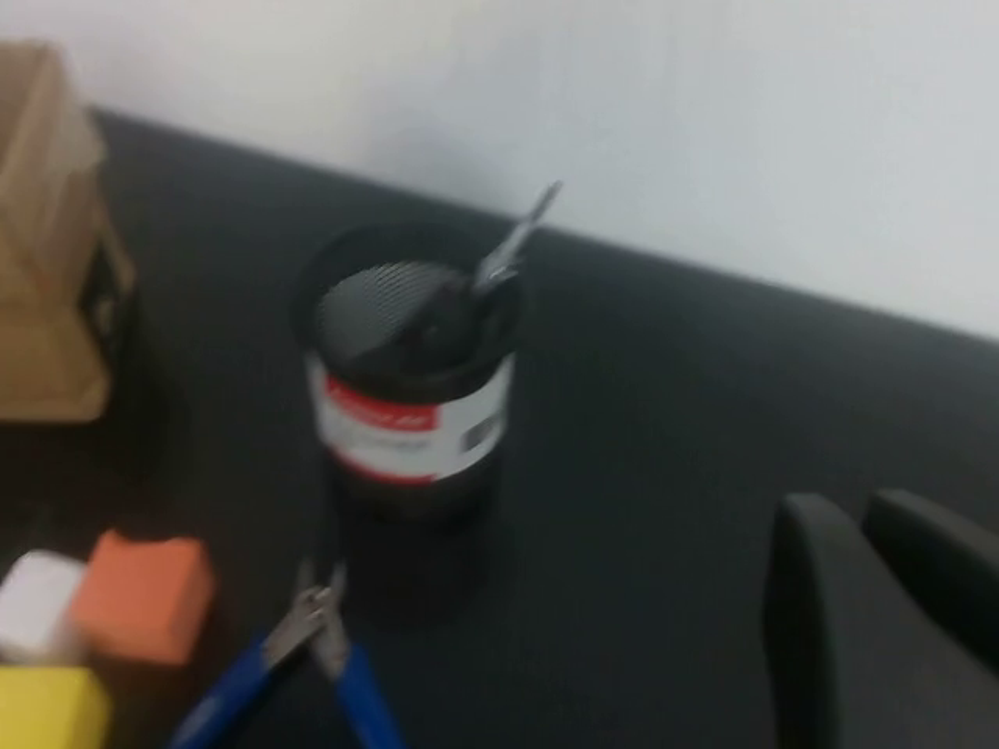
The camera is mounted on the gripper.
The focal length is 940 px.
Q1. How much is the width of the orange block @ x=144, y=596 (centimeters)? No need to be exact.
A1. 5 cm

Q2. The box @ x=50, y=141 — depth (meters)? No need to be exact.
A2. 0.37 m

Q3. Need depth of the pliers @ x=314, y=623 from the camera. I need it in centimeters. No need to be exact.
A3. 37 cm

